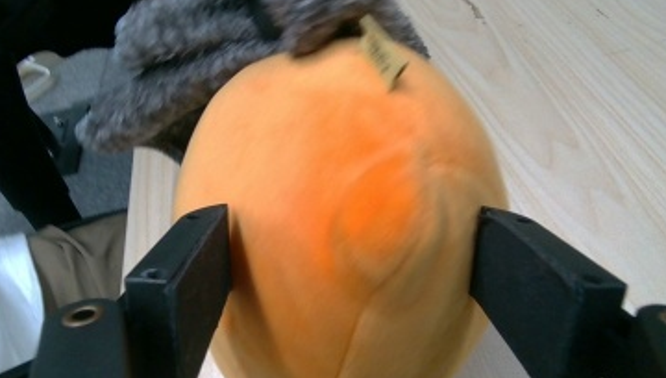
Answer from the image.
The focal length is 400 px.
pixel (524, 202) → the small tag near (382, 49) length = 13.6 centimetres
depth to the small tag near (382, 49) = 11.7 centimetres
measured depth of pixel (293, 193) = 8.7 centimetres
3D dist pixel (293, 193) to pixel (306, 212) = 0.5 centimetres
